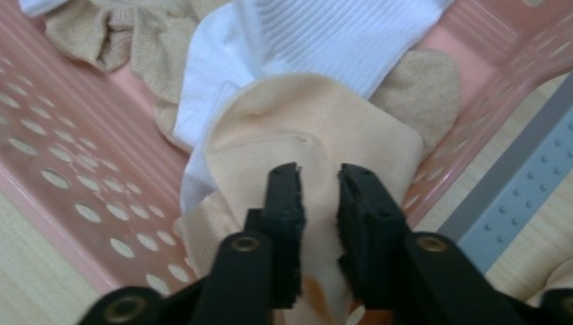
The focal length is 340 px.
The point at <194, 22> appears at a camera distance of 16.9 cm.
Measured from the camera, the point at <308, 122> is 13.1 cm away.
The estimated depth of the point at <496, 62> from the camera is 17.4 cm.
